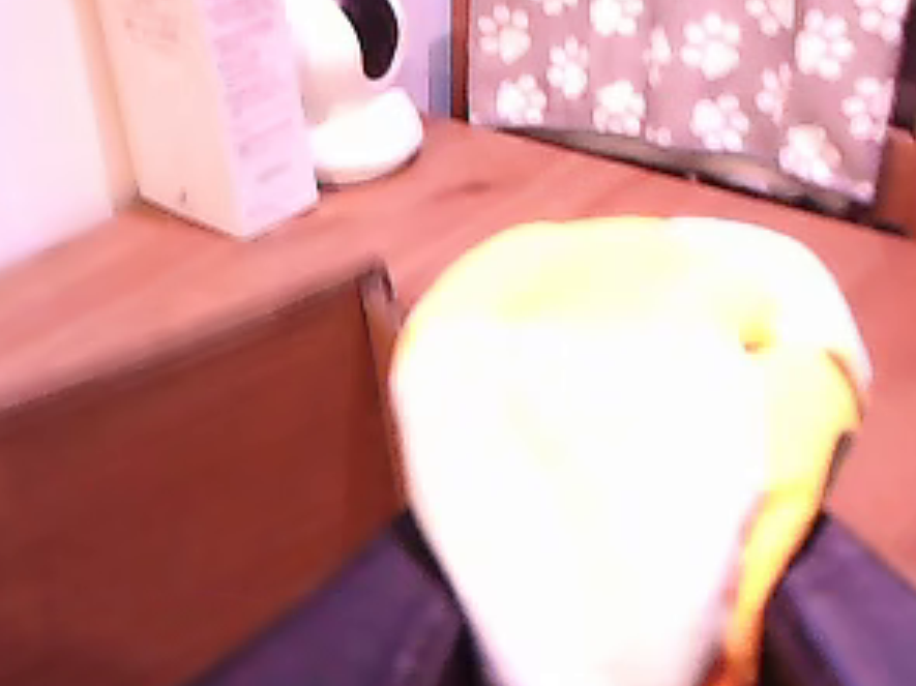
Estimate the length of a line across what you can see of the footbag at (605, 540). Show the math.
Actual span: about 2.8 cm
Edge pixels: (452, 583), (829, 478)
Span in the image = sqrt((829 - 452)^2 + (583 - 478)^2) = 391 px
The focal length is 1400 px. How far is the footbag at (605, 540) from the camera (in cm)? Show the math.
Depth = focal length * actual span / span in the image = 1400 * 2.8 / 391 = 10.0 cm
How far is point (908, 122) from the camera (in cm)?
70.8
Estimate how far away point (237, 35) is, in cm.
66.1
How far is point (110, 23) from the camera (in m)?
0.690
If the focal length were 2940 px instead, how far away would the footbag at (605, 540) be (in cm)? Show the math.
Depth = focal length * actual span / span in the image = 2940 * 2.8 / 391 = 21.1 cm
